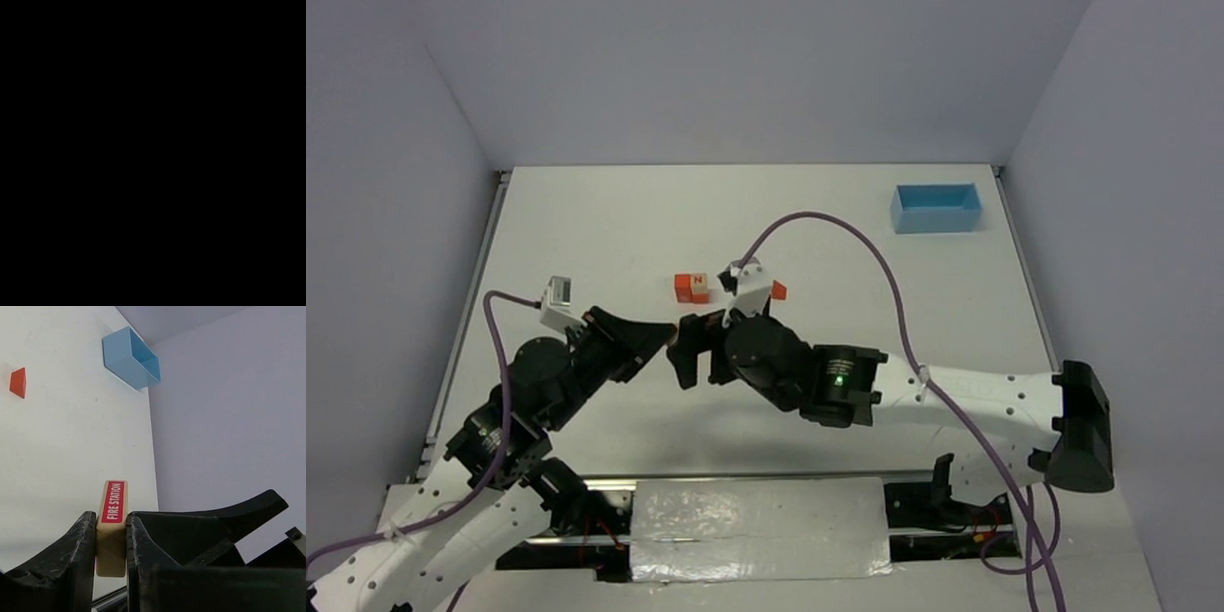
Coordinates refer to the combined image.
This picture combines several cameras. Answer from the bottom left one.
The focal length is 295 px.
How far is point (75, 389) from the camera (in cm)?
56.3
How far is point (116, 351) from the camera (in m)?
0.66
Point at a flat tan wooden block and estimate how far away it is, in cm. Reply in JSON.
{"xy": [112, 502], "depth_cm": 15.5}
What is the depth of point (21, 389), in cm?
42.6
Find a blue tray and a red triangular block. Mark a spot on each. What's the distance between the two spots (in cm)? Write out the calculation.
Blue tray: pixel (131, 357), depth ≈ 64.7 cm
Red triangular block: pixel (17, 383), depth ≈ 42.1 cm
Offset in the image plane ≈ 21.9 cm
Depth offset = 64.7 − 42.1 = 22.6 cm
Distance = √(offset in the image plane² + depth offset²) = √(21.9² + 22.6²) = 31.5 cm
